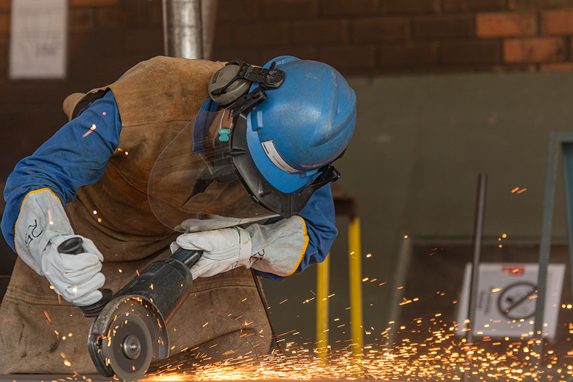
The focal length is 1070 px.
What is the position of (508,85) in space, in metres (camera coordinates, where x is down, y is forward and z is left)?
(-0.68, 6.87, -1.42)

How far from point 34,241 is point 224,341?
3.91 feet

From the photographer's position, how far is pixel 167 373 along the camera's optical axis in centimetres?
292

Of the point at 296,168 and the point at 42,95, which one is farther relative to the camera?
the point at 42,95

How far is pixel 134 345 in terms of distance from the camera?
2.05m

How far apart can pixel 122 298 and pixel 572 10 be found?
17.6 ft

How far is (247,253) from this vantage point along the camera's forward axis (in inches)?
108

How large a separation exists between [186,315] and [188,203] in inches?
31.5

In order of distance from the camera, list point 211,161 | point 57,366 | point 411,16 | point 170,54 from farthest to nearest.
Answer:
point 411,16
point 170,54
point 57,366
point 211,161

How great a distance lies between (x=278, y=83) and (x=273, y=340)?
4.21ft

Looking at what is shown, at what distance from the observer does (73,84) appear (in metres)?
7.37

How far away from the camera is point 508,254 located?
6.91 metres

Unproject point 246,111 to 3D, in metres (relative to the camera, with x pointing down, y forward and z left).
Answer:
(-0.18, 2.38, 0.09)

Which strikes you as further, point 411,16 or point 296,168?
point 411,16

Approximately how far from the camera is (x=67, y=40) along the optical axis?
7.33m

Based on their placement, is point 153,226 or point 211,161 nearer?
point 211,161

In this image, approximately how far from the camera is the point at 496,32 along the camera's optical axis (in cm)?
691

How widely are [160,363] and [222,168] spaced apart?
3.31ft

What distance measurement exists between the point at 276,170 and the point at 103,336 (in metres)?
0.73

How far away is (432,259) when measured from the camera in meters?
7.05

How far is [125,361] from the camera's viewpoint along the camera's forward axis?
202 centimetres

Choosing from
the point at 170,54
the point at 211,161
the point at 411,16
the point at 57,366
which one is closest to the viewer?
the point at 211,161

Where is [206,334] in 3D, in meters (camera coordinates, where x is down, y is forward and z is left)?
(0.44, 3.31, 0.25)
